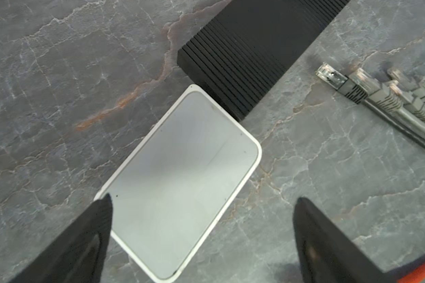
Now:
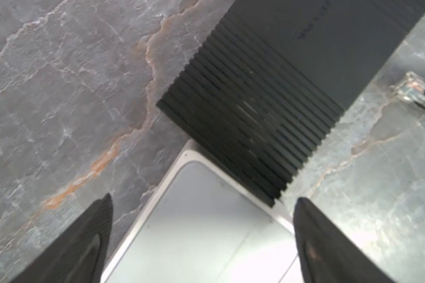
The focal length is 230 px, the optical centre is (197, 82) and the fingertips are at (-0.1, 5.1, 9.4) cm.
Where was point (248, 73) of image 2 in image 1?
[228, 47]
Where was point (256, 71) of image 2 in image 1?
[233, 46]
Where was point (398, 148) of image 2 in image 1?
[321, 111]
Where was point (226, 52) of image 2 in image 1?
[217, 34]
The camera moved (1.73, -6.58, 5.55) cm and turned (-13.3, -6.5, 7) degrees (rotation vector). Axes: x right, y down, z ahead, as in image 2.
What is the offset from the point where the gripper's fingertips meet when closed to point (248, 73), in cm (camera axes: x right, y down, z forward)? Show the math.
Same point in image 1: (228, 47)
Lens distortion: small
Corrected for the turn = (228, 47) rotated by (13.3, 6.5, -7) degrees = (250, -18)
Disparity in y = -18 − 73 = -91 px
Pixels from centre = -18 − 82 = -100 px
Depth = (focal length × move down − pixels from centre × move ahead) / disparity = (230 × (-6.58) − (-100) × 5.55) / (-91) = (-1513.4 − (-555)) / (-91) = -958.4 / (-91) = 10.5 cm
Right of the camera = (x − centre x) × depth / focal length = (248 − 197) × 10.5 / 230 = 2.3 cm
Down from the camera = (y − centre y) × depth / focal length = (73 − 82) × 10.5 / 230 = -0.4 cm
From the fingertips = (right, down, depth) − fingertips = (2.3, -0.4, 10.5) − (-0.1, 5.1, 9.4) = (2.4, -5.5, 1.1) cm
If I closed now, would that point be between the fingertips? no
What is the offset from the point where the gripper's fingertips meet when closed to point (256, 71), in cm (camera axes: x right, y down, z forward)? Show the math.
Same point in image 1: (233, 46)
Lens distortion: small
Corrected for the turn = (233, 46) rotated by (13.3, 6.5, -7) degrees = (255, -20)
Disparity in y = -20 − 71 = -91 px
Pixels from centre = -20 − 82 = -102 px
Depth = (focal length × move down − pixels from centre × move ahead) / disparity = (230 × (-6.58) − (-102) × 5.55) / (-91) = (-1513.4 − (-566.1)) / (-91) = -947.3 / (-91) = 10.4 cm
Right of the camera = (x − centre x) × depth / focal length = (256 − 197) × 10.4 / 230 = 2.7 cm
Down from the camera = (y − centre y) × depth / focal length = (71 − 82) × 10.4 / 230 = -0.5 cm
From the fingertips = (right, down, depth) − fingertips = (2.7, -0.5, 10.4) − (-0.1, 5.1, 9.4) = (2.8, -5.6, 1.0) cm
If I closed now, would that point be between the fingertips? no
